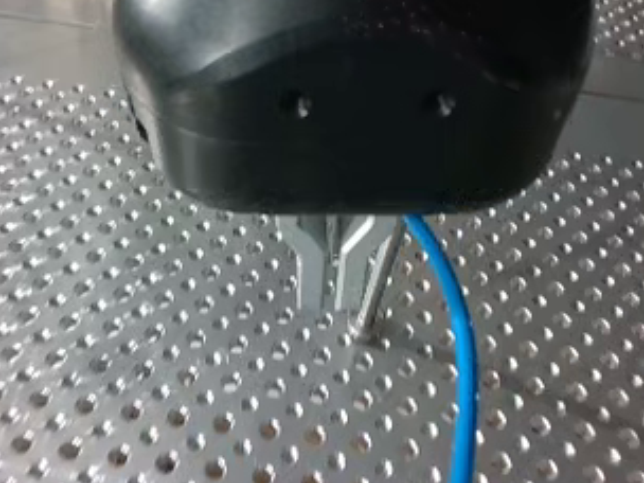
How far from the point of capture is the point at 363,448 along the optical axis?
0.918 feet

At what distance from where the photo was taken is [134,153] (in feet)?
1.241

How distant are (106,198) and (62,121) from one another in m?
0.072

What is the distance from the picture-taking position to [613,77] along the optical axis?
489mm

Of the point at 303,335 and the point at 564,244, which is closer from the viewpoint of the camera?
the point at 303,335

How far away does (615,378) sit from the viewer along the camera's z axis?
318mm

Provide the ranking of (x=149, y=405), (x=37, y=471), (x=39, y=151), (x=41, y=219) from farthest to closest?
(x=39, y=151) > (x=41, y=219) > (x=149, y=405) > (x=37, y=471)

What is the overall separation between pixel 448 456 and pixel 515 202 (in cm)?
17.0

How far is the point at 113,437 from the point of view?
265mm

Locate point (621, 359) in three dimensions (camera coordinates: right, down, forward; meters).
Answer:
(0.146, 0.058, 0.326)

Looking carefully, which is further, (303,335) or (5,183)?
(5,183)

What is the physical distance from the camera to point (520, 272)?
1.161 feet

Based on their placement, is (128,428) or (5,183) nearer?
(128,428)

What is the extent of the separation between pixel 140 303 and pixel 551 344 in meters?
0.203

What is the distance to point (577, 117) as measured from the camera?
1.482 feet

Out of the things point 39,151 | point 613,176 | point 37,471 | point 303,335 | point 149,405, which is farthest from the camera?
point 613,176

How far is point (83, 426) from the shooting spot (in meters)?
0.266

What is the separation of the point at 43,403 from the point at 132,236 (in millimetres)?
100

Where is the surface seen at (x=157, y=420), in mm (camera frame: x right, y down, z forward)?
(-71, 77, 272)

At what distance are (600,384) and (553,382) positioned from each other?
0.023 metres

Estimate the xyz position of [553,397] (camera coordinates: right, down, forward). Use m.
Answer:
(0.107, 0.072, 0.307)

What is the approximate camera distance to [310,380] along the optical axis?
0.295 m

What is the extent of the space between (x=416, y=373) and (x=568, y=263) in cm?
11.8
